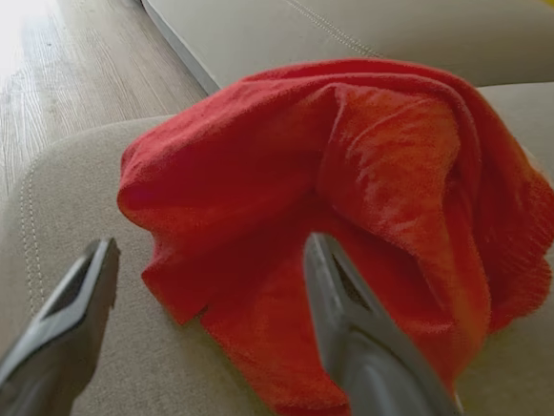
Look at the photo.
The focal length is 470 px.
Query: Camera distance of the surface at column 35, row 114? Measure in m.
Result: 0.950 metres
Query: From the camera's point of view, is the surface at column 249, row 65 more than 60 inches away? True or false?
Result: False
